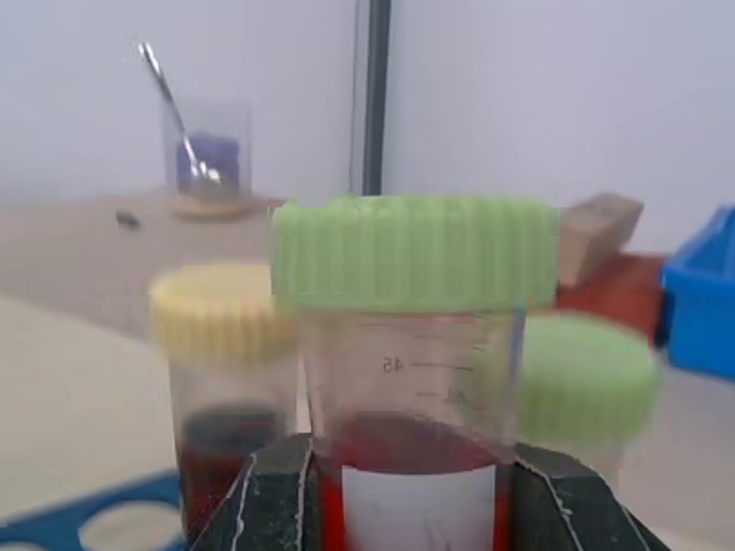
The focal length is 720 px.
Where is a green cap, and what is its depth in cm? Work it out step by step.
Pixel: (353, 253)
Opposite edges: (273, 254), (557, 254)
Apparent size = 557 - 273 = 284 px
Physical size ~ 2.9 cm
Depth = focal length * physical size / apparent size = 720 * 2.9 / 284 = 7.4 cm
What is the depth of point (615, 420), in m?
0.12
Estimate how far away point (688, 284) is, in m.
0.38
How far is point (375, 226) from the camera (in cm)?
6.9
